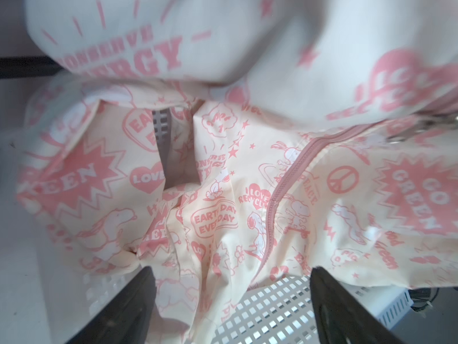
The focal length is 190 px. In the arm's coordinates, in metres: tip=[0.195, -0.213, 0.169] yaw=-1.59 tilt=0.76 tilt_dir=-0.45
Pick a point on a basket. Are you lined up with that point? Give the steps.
Basket: pixel (267, 307)
Spot straight below the gripper: (188, 243)
Gap right in the image ≈ 0.121 m
Gap up in the image ≈ -0.092 m
Image right, in the arm's axes = (cos(yaw), sin(yaw)) = (cos(-1.59), sin(-1.59)) = (-0.019, -1.000)
Image up, in the arm's axes = (-sin(yaw), cos(yaw)) = (1.000, -0.019)
Move = gap right × image right + gap up × image up = 0.121 × (-0.019, -1.000) + (-0.092) × (1.000, -0.019) = (-0.094, -0.119) m
Target = tip + move = (0.195, -0.213) + (-0.094, -0.119) = (0.101, -0.332) m
Length of the move = √((-0.094)² + (-0.119)²) = 0.152 m
Lined up (within 0.02 m)? 0.152 ≥ 0.02, so no
